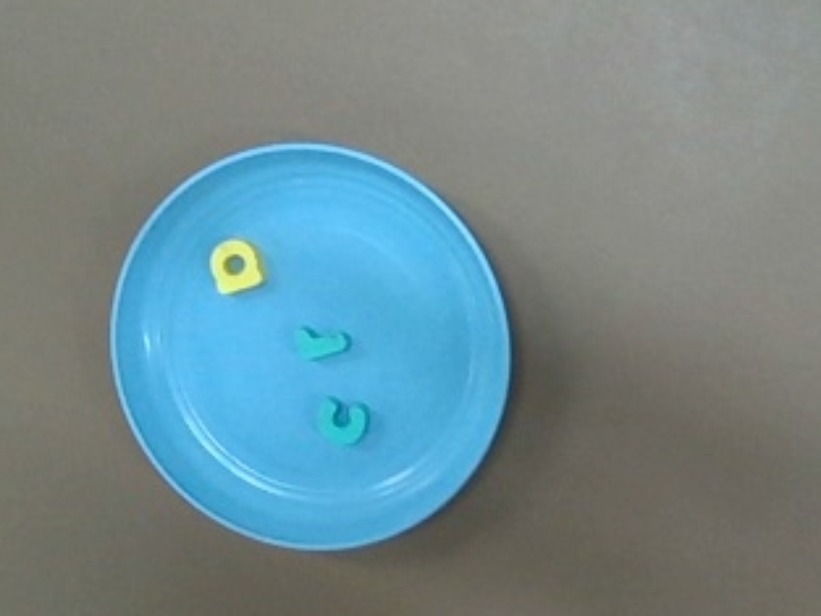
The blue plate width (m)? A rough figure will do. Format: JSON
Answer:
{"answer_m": 0.20}
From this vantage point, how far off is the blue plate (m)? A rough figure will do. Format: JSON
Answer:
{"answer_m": 0.51}
